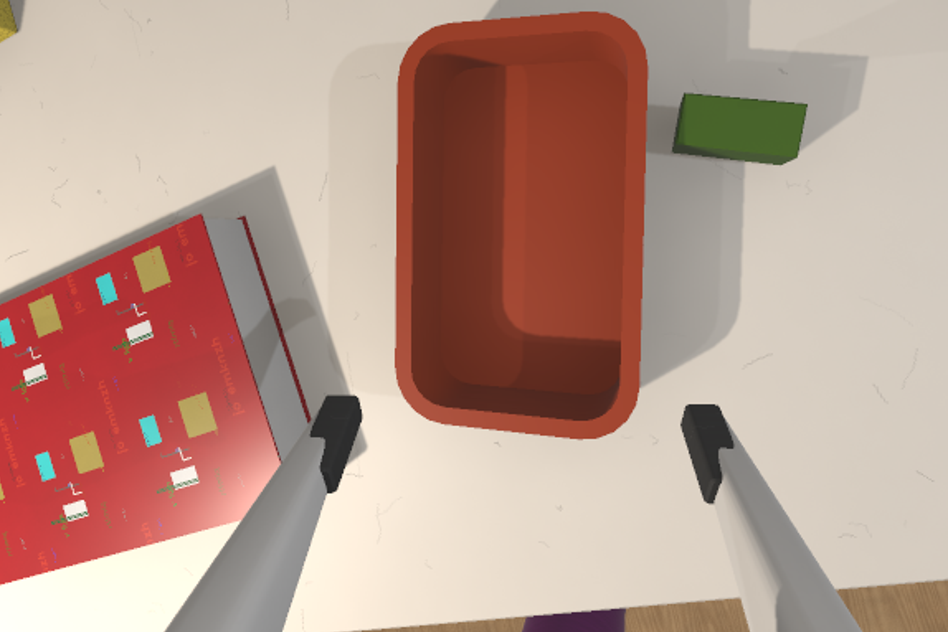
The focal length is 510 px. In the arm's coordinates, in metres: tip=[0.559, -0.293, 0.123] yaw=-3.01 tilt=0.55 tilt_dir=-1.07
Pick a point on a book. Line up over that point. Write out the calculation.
Book: at (136, 401)
Where the gripper would land: (581, 319)
Gap right in the picture ≈ -0.215 m
Gap up in the picture ≈ -0.050 m
Picture right, in the arm's axes = (cos(yaw), sin(yaw)) = (cos(-3.01), sin(-3.01)) = (-0.991, -0.131)
Picture up, in the arm's axes = (-sin(yaw), cos(yaw)) = (0.131, -0.991)
Move = gap right · picture right + gap up · picture up = -0.215 · (-0.991, -0.131) + (-0.050) · (0.131, -0.991) = (0.207, 0.078) m
Target = tip + move = (0.559, -0.293) + (0.207, 0.078) = (0.766, -0.215) m
Length of the move = √(0.207² + 0.078²) = 0.221 m
Lined up before the move (within 0.02 m)? 0.221 ≥ 0.02, so no
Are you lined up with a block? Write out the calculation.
Block: at (739, 129)
Where the gripper would land: (581, 319)
Gap right in the picture ≈ 0.058 m
Gap up in the picture ≈ 0.077 m
Picture right, in the arm's axes = (cos(yaw), sin(yaw)) = (cos(-3.01), sin(-3.01)) = (-0.991, -0.131)
Picture up, in the arm's axes = (-sin(yaw), cos(yaw)) = (0.131, -0.991)
Move = gap right · picture right + gap up · picture up = 0.058 · (-0.991, -0.131) + 0.077 · (0.131, -0.991) = (-0.047, -0.084) m
Target = tip + move = (0.559, -0.293) + (-0.047, -0.084) = (0.512, -0.377) m
Length of the move = √((-0.047)² + (-0.084)²) = 0.096 m
Lined up (within 0.02 m)? 0.096 ≥ 0.02, so no
